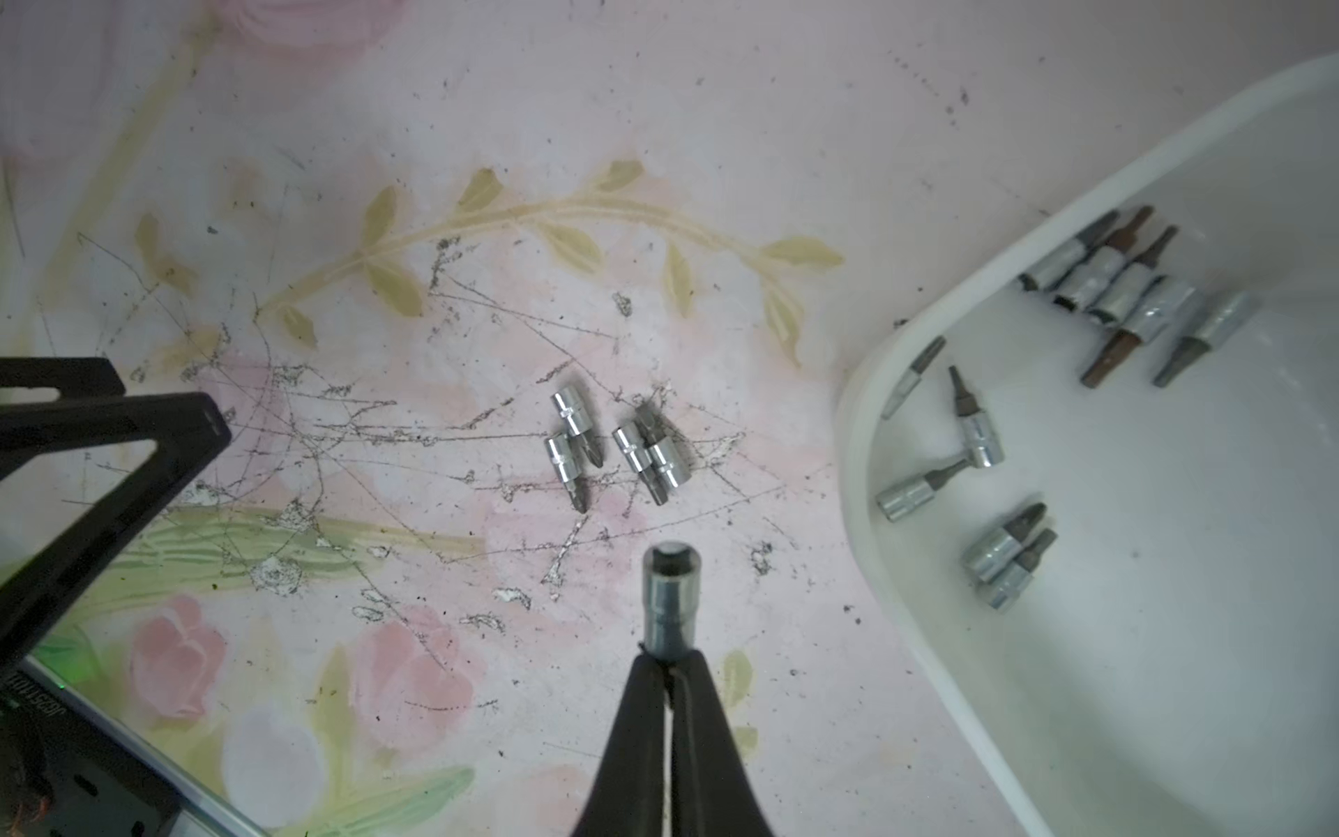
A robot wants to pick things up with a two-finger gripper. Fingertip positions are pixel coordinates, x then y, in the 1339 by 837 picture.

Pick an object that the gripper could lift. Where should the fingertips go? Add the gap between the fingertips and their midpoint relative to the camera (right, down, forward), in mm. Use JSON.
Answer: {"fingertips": [[615, 483], [695, 423]], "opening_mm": 41, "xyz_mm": [-3, 17, 190]}

